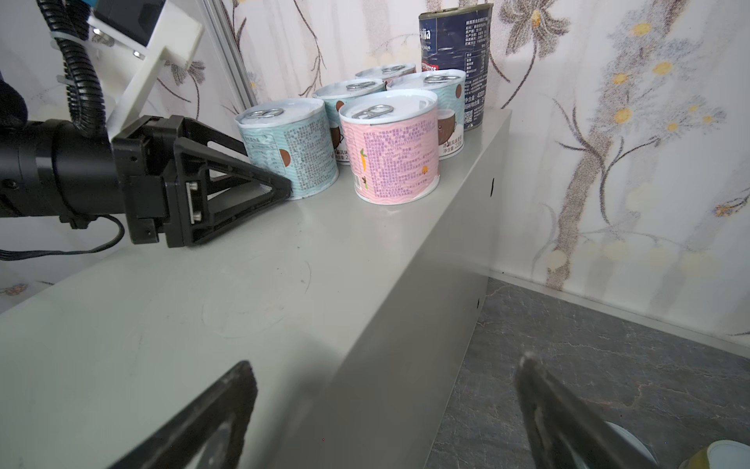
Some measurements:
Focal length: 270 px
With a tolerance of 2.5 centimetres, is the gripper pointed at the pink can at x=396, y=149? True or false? false
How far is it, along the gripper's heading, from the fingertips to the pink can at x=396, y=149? 12.3 centimetres
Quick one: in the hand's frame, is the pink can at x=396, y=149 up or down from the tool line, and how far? up: 4.9 centimetres
